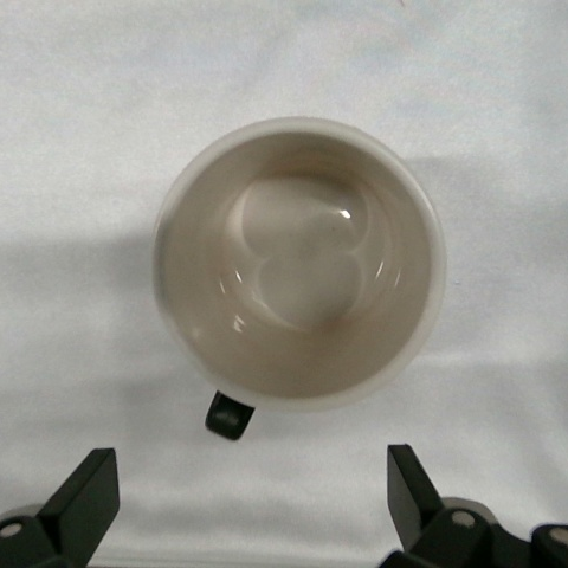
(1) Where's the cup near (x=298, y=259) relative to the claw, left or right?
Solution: Right
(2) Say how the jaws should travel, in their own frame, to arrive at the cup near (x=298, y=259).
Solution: 1.8 centimetres right; 6.5 centimetres up; 7.0 centimetres forward
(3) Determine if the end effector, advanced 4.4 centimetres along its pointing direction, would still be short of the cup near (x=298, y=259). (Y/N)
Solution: Y
